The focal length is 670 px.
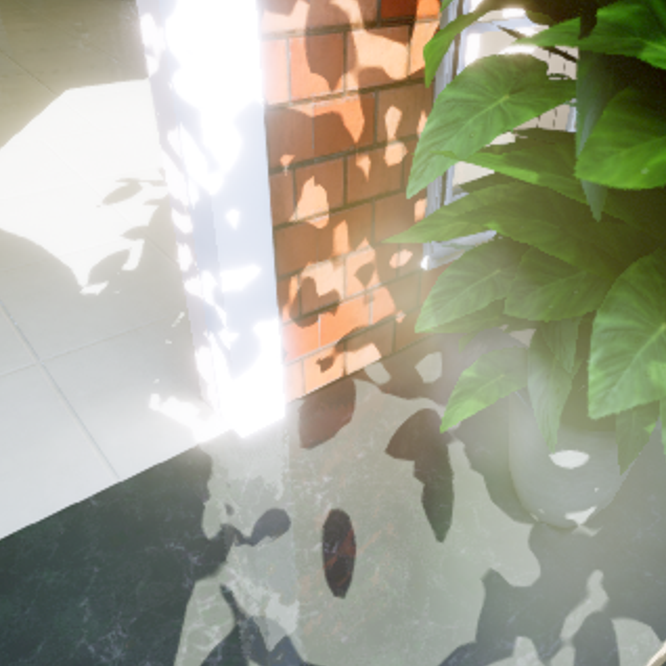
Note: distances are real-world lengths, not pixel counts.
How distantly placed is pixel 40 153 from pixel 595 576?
2767 millimetres

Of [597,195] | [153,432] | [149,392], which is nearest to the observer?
[597,195]

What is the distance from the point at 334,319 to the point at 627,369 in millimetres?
1018

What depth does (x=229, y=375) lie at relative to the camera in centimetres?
156

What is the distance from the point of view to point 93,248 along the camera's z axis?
2.39m

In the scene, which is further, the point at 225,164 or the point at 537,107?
the point at 225,164

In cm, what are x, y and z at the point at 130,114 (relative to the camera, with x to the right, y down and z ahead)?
(-96, -108, 347)

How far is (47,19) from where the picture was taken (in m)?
4.98

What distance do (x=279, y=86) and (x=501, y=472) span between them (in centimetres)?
97

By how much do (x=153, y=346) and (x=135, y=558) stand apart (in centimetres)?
69

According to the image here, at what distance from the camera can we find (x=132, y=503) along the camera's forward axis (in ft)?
4.95

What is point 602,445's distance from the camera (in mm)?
1159

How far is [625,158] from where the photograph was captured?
681mm

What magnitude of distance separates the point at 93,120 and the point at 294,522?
261 cm

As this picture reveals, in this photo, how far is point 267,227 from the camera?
139 cm

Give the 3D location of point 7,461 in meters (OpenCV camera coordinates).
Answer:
(-0.70, 0.29, 1.62)

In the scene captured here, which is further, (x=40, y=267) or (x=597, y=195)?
(x=40, y=267)

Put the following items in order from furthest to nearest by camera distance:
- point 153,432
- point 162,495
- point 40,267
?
point 40,267
point 153,432
point 162,495

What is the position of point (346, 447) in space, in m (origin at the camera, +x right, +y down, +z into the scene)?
(0.04, 0.27, 1.62)

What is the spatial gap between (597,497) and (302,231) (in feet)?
2.75

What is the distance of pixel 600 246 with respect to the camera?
895 mm

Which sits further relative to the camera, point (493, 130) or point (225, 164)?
point (225, 164)

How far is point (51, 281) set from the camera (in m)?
2.23
